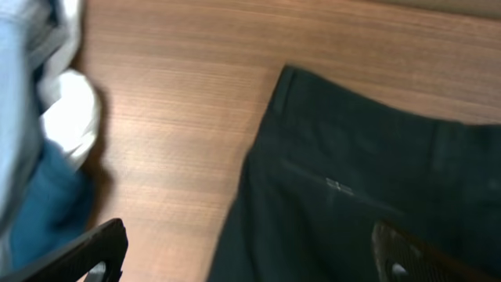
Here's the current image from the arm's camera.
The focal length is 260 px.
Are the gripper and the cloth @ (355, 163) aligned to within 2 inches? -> no
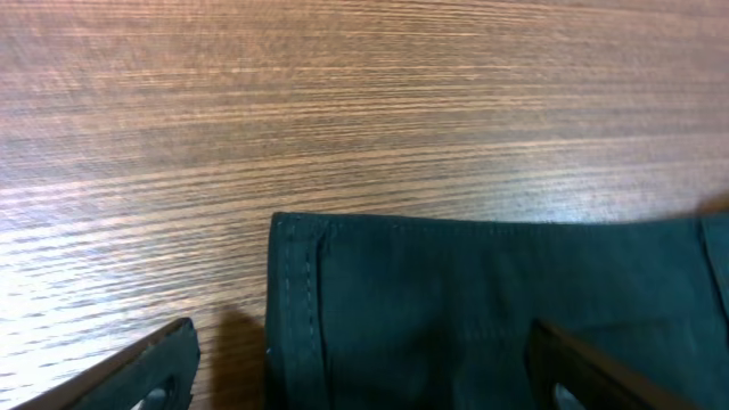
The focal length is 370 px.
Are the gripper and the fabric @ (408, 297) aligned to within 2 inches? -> yes
